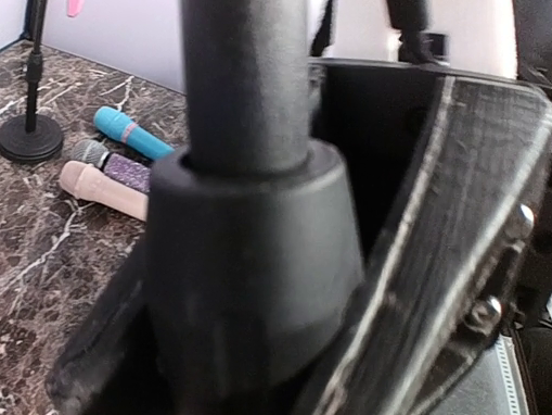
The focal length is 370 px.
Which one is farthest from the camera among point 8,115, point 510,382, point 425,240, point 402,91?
point 510,382

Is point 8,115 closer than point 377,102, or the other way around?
point 377,102

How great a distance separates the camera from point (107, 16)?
2.309 ft

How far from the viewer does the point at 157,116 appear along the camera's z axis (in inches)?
25.87

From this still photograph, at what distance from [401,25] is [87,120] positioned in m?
0.608

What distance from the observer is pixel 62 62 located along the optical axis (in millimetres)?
653

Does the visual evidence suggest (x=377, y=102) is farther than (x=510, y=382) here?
No

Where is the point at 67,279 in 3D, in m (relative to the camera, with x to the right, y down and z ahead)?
(-0.236, 0.082, 0.372)

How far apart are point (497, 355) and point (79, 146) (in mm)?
834

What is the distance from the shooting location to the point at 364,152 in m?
0.082

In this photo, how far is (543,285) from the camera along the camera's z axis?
0.082 meters

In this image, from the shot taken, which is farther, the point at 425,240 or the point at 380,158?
the point at 380,158

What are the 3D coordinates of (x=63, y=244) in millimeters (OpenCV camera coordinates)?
(-256, 44, 397)

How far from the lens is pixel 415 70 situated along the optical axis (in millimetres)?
70

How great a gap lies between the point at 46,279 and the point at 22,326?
65mm

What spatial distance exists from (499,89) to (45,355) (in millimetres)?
403

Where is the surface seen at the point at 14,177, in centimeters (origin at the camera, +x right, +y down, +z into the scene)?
(-35.7, -4.4, 42.2)

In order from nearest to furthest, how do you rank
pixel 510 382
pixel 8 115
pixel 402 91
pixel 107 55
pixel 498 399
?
1. pixel 402 91
2. pixel 8 115
3. pixel 498 399
4. pixel 510 382
5. pixel 107 55

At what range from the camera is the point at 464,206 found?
0.042 metres

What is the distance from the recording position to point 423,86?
0.228ft

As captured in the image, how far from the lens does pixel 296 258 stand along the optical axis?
3.5 cm

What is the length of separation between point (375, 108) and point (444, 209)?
4.1 cm

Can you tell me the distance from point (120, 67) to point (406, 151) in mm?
868
